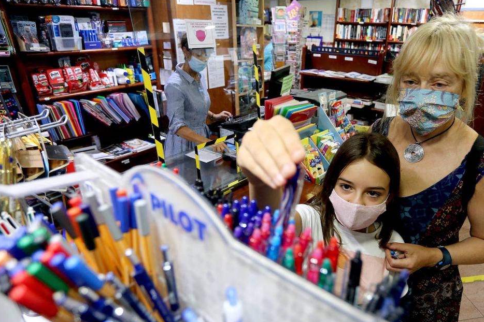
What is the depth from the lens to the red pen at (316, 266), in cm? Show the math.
Edges: (320, 242), (312, 282)
Physical span across the line of sight ~ 5.7 cm
Apparent span = sqrt((320 - 312)**2 + (282 - 242)**2) = 41 px
Focal length ~ 320 px
Distance from the camera = focal length * physical span / apparent span = 320 * 5.7 / 41 = 44.5 cm
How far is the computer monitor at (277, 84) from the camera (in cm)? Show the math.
Edges: (282, 66), (273, 98)
Physical span across the line of sight ~ 29.1 cm
Apparent span = sqrt((282 - 273)**2 + (98 - 66)**2) = 33 px
Distance from the camera = focal length * physical span / apparent span = 320 * 29.1 / 33 = 282.2 cm
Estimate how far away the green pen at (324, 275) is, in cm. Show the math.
Edges: (328, 259), (324, 289)
Physical span across the line of sight ~ 4.3 cm
Apparent span = sqrt((328 - 324)**2 + (289 - 259)**2) = 30 px
Distance from the camera = focal length * physical span / apparent span = 320 * 4.3 / 30 = 45.9 cm
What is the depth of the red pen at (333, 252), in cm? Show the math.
Edges: (333, 236), (333, 272)
Physical span across the line of sight ~ 5.4 cm
Apparent span = 272 - 236 = 36 px
Distance from the camera = focal length * physical span / apparent span = 320 * 5.4 / 36 = 48.0 cm
